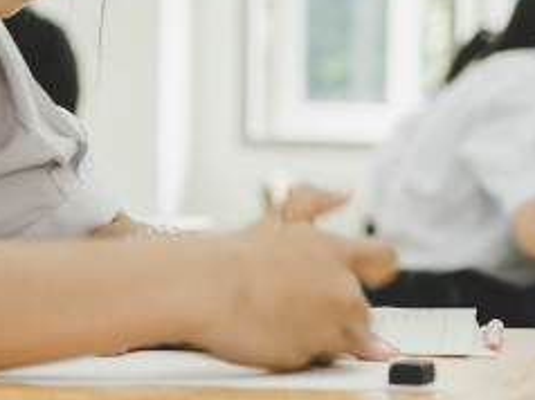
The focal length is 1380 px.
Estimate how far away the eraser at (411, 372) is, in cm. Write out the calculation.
Edge pixels: (387, 372), (435, 372)
Physical span: about 2.8 cm
Span in the image = 435 - 387 = 48 px
Depth = focal length * physical span / span in the image = 1380 * 2.8 / 48 = 80.5 cm
